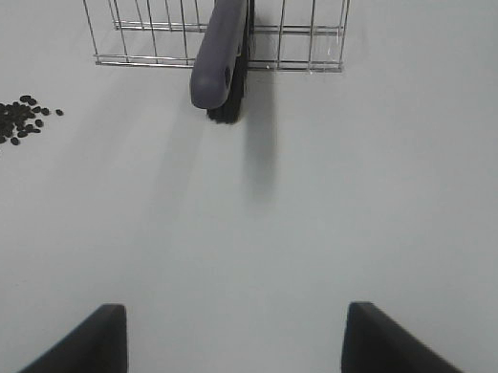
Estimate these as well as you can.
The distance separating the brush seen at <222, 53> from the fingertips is 29 centimetres.
